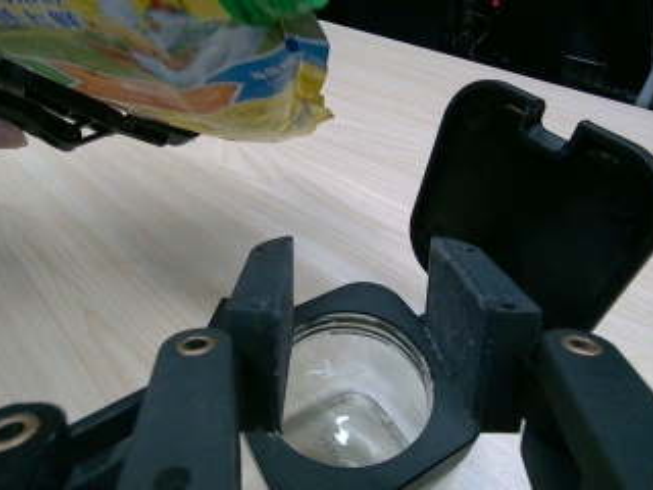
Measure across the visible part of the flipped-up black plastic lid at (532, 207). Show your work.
True size ≈ 7.4 cm
Opposite edges: (431, 156), (644, 263)
Size in the image = √((644 − 431)² + (263 − 156)²) = 238 px
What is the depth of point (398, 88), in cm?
51.0
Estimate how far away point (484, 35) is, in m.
1.862
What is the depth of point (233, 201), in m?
0.356
